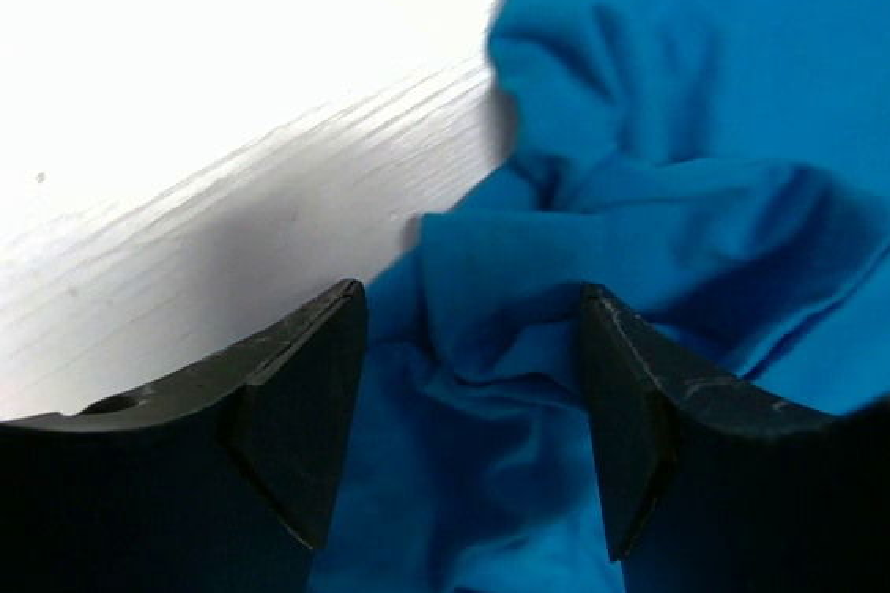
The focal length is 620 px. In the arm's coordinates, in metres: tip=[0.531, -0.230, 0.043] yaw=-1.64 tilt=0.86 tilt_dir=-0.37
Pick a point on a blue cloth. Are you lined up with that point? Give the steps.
Blue cloth: pixel (747, 38)
Where the gripper would land if it went straight down: (465, 293)
Offset right in the image ≈ 0.089 m
Offset up in the image ≈ 0.069 m
Image right, in the arm's axes = (cos(yaw), sin(yaw)) = (cos(-1.64), sin(-1.64)) = (-0.069, -0.998)
Image up, in the arm's axes = (-sin(yaw), cos(yaw)) = (0.998, -0.069)
Move = offset right × image right + offset up × image up = 0.089 × (-0.069, -0.998) + 0.069 × (0.998, -0.069) = (0.063, -0.094) m
New position = tip + move = (0.531, -0.230) + (0.063, -0.094) = (0.594, -0.324) m
Length of the move = √(0.063² + (-0.094)²) = 0.113 m
Lined up (within 0.02 m)? 0.113 ≥ 0.02, so no
